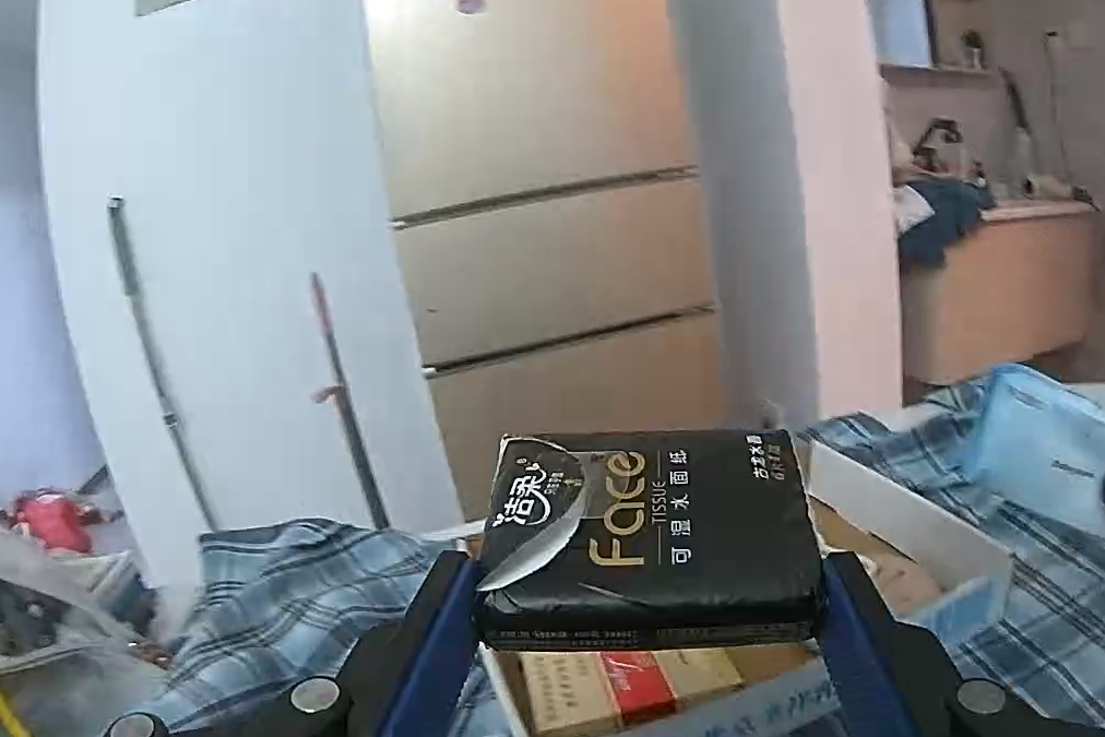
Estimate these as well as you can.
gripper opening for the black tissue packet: 0.061 m
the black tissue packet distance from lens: 0.119 m
